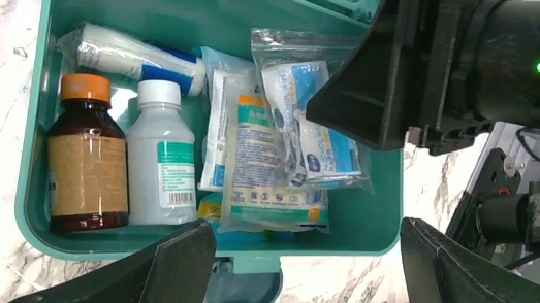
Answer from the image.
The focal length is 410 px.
Question: Which sideways error, left or right from the camera's view, does the gripper have when the white bottle at pixel column 160, row 139 is the reference?
Answer: Right

Question: Would the brown bottle at pixel column 87, row 145 have to move leftward in the picture to reach its centre?
Answer: No

Question: In a left-to-right mirrored copy of this picture, which half holds the brown bottle at pixel column 87, row 145: right or left?
Answer: Right

